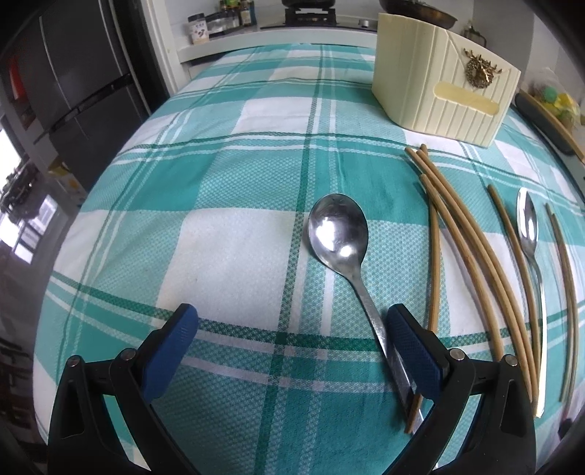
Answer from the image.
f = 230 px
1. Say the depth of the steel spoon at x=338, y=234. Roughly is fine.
124 mm
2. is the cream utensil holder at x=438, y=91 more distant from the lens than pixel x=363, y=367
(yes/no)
yes
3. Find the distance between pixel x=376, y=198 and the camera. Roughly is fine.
151 mm
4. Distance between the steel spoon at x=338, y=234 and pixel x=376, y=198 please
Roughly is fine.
51 mm
